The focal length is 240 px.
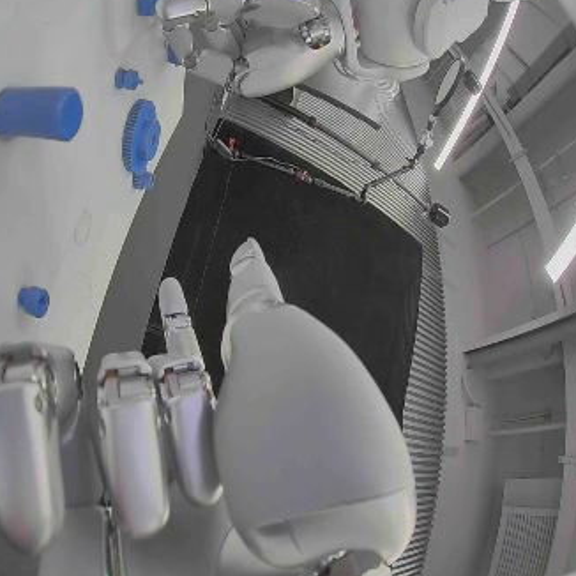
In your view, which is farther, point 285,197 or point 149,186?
point 285,197

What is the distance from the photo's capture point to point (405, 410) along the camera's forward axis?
4.304ft

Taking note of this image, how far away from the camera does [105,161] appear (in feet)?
0.488

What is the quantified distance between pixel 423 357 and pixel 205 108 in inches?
63.64

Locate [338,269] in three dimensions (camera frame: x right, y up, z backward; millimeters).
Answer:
(240, 72, -1138)

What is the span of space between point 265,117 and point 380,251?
88.4cm

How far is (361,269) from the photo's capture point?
1.202 m

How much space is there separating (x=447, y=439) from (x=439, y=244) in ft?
3.959

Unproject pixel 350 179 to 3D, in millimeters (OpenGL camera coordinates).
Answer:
(395, 536, -1426)

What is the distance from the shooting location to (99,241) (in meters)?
0.173

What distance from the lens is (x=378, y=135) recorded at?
2.034m

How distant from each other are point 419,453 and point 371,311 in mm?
883

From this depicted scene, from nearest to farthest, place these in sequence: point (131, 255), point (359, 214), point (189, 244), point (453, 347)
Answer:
point (131, 255), point (189, 244), point (359, 214), point (453, 347)

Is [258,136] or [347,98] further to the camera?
[258,136]

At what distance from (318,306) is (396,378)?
1.934 feet

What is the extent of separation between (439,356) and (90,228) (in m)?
1.928

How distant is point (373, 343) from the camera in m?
1.174

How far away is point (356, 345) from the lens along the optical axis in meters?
1.107

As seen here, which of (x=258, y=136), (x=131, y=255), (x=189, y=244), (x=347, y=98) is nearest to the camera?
(x=131, y=255)

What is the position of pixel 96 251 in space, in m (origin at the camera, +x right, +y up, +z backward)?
(-0.171, 0.032, -0.170)

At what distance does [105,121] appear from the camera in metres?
0.132

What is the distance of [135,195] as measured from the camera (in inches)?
9.17

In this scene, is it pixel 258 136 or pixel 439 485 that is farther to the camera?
pixel 439 485
